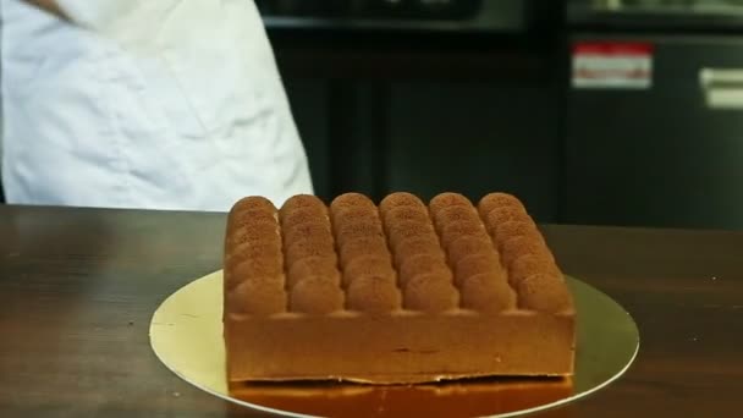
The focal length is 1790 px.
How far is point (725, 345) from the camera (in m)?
1.003
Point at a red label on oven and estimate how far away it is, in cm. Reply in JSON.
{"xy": [612, 65], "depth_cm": 189.3}
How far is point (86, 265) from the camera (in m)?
1.081
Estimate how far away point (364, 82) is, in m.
1.948
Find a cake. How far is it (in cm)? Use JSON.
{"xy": [392, 290], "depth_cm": 96.7}
